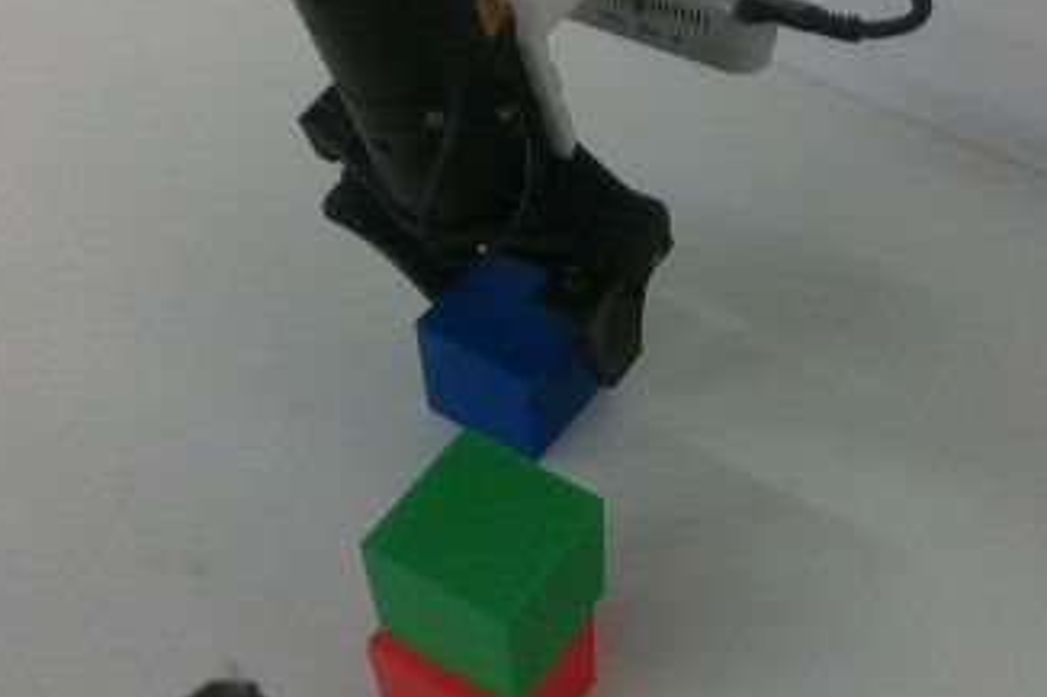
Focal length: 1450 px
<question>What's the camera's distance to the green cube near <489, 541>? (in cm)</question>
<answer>Roughly 40.2 cm</answer>
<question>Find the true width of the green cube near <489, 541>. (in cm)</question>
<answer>Roughly 6.6 cm</answer>
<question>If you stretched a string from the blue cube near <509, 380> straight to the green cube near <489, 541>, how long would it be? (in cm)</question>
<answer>Roughly 11.3 cm</answer>
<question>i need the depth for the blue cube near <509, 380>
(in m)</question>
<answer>Roughly 0.505 m</answer>
